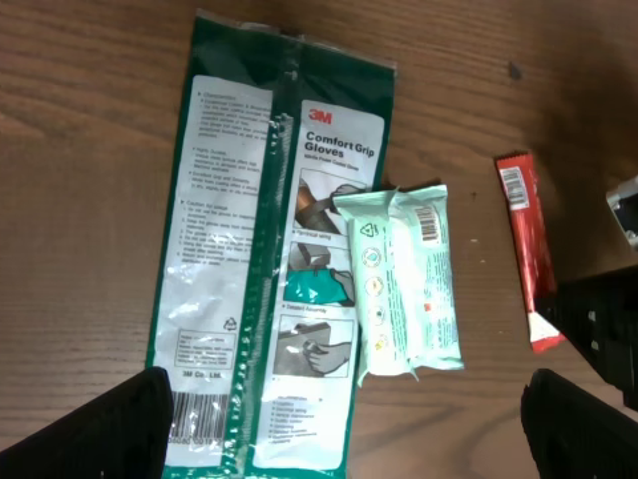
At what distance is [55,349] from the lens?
0.26 m

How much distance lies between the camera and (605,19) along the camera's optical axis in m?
0.35

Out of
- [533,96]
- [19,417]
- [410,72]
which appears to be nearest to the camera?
[19,417]

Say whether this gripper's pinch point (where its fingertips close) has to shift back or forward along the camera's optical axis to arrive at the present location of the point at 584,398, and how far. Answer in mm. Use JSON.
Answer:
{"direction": "back", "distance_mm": 21}

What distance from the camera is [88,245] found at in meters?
0.27

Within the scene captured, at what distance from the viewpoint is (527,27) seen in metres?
0.34

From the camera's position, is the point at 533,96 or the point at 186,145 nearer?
the point at 186,145

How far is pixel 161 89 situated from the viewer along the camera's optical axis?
0.28m

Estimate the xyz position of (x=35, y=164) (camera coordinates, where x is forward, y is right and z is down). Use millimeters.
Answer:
(261, -165, -44)

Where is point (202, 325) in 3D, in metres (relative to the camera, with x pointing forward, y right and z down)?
(0.271, -0.071, 0.053)

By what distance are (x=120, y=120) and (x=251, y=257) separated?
0.380ft

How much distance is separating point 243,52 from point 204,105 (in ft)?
0.15

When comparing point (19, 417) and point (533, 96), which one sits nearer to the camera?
point (19, 417)

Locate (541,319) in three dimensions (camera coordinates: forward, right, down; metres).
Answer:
(0.334, 0.179, 0.064)

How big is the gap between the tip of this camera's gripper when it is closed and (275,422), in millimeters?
203

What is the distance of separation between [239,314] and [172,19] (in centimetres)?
19.1

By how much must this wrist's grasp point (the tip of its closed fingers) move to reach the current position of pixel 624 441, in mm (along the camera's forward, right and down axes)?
(-35, 40, -4)

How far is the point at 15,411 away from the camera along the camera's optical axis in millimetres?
259

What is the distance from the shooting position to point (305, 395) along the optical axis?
0.28 metres

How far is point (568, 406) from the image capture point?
7.4 cm

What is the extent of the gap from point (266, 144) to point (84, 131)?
0.11 metres

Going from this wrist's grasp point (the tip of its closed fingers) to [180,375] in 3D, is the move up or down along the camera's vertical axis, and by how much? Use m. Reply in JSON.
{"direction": "down", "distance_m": 0.049}

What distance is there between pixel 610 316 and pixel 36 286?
1.111 ft

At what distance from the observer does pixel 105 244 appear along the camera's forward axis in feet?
0.88

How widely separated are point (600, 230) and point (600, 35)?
0.17 meters

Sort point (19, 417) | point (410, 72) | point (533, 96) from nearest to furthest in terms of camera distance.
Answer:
point (19, 417) → point (410, 72) → point (533, 96)

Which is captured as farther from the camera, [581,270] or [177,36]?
[581,270]
